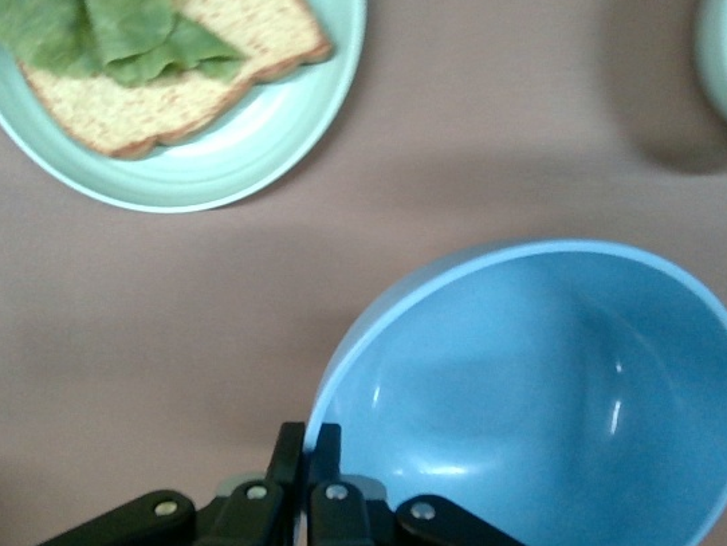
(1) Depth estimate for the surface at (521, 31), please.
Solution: Approximately 27.2 cm
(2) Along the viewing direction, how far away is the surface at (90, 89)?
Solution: Approximately 25.4 cm
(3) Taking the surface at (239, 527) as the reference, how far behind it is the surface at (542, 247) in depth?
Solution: Approximately 2.8 cm
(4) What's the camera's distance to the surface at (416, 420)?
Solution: Approximately 19.0 cm
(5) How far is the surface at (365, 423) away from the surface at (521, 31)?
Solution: Approximately 21.6 cm
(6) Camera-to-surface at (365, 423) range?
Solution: Approximately 18.2 cm
